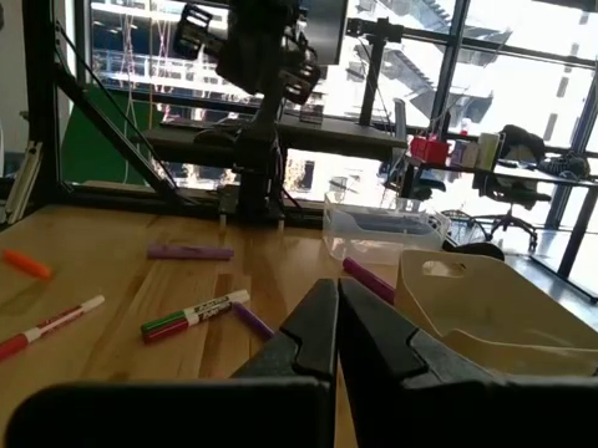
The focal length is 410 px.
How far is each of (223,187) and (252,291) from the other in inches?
14.96

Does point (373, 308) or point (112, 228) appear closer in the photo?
point (373, 308)

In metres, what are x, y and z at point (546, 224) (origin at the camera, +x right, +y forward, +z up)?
(2.248, 3.644, -0.007)

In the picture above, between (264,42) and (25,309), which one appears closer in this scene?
(25,309)

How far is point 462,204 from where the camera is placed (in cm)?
353.4

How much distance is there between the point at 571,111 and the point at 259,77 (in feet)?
12.818

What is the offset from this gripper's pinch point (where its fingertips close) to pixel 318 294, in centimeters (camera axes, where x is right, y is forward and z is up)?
(-0.7, -1.5, 0.2)

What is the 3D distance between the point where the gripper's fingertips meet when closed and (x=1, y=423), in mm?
304

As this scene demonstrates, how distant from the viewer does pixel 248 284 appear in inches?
20.92

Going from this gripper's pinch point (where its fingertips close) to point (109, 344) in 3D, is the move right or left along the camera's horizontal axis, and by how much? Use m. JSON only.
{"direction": "left", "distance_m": 0.190}

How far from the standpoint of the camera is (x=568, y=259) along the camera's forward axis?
3075 millimetres

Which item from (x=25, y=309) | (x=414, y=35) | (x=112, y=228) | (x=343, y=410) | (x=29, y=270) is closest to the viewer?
(x=343, y=410)

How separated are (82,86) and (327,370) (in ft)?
2.452

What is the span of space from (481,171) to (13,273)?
247.0 cm

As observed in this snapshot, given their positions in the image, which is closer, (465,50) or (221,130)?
(221,130)

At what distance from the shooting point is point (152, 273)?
20.54 inches

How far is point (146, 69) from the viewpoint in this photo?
335.7 cm

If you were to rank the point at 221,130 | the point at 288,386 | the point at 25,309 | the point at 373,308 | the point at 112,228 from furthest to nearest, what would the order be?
the point at 221,130 > the point at 112,228 > the point at 25,309 > the point at 373,308 > the point at 288,386

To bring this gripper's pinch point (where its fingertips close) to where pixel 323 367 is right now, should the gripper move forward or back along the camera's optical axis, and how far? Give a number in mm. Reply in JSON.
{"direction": "back", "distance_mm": 48}

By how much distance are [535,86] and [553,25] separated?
47.8 cm

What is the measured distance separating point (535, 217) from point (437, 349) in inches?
164.44

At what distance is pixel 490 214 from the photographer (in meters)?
3.555

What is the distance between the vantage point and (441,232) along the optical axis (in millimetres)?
651

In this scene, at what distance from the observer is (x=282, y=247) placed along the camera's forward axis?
0.673 meters

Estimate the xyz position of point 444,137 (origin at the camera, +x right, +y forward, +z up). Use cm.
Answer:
(118.5, 329.4, 70.6)

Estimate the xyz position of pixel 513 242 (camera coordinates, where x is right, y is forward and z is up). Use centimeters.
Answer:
(187.9, 351.4, -15.9)

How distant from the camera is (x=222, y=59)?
1.568 feet
